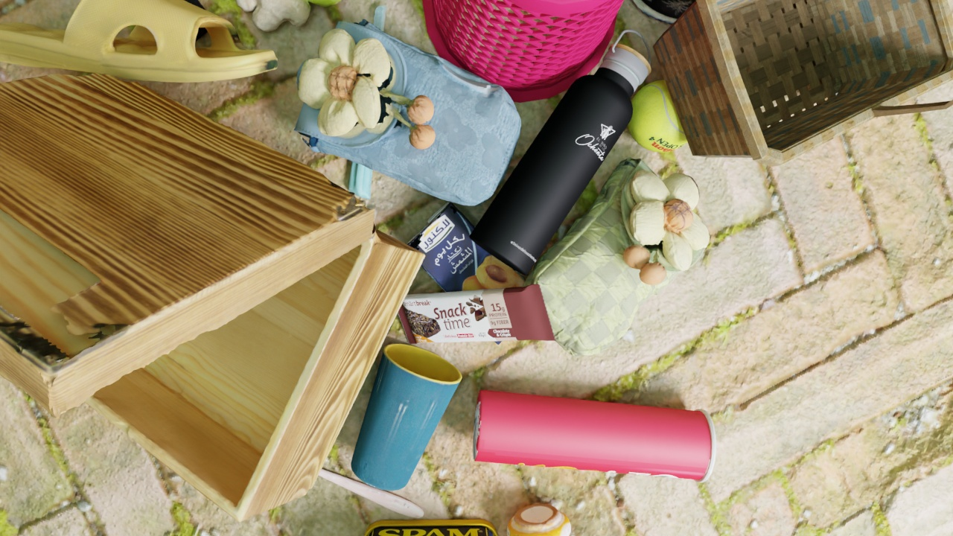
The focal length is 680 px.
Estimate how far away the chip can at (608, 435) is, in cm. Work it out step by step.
Edges: (473, 424), (712, 446)
True size parallel to the image plane ≈ 23.1 cm
Size in pixels = √((712 − 473)² + (446 − 424)²) = 240 px
Depth = focal length × true size / size in pixels = 680 × 23.1 / 240 = 65.5 cm
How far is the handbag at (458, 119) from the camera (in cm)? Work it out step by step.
Edges: (303, 101), (495, 189)
True size parallel to the image plane ≈ 18.1 cm
Size in pixels = √((495 − 303)² + (189 − 101)²) = 211 px
Depth = focal length × true size / size in pixels = 680 × 18.1 / 211 = 58.3 cm
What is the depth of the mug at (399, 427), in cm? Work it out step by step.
Edges: (430, 351), (364, 482)
True size parallel to the image plane ≈ 13.9 cm
Size in pixels = √((430 − 364)² + (482 − 351)²) = 147 px
Depth = focal length × true size / size in pixels = 680 × 13.9 / 147 = 64.3 cm
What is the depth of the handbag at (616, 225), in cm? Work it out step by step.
Edges: (696, 183), (551, 330)
True size parallel to the image plane ≈ 18.4 cm
Size in pixels = √((696 − 551)² + (330 − 183)²) = 206 px
Depth = focal length × true size / size in pixels = 680 × 18.4 / 206 = 60.7 cm
